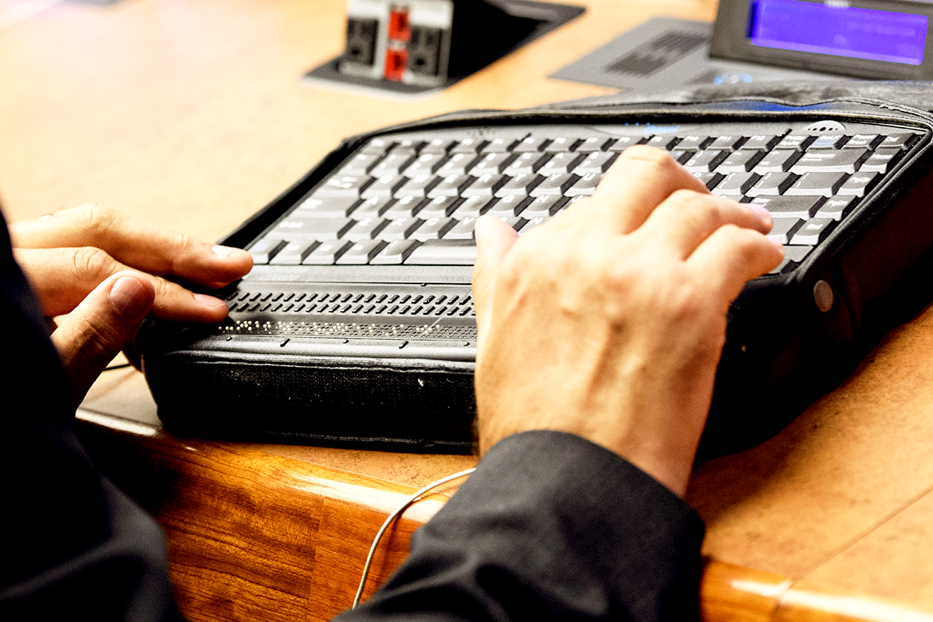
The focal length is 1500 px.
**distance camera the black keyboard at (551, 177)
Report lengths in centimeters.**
57.9 centimeters

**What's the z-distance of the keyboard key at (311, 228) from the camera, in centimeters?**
60.7 centimeters

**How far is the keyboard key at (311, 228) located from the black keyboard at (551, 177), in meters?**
0.101 meters

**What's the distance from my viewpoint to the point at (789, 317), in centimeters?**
48.3 centimeters

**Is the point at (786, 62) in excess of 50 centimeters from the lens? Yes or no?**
Yes

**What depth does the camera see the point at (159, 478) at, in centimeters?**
55.8 centimeters

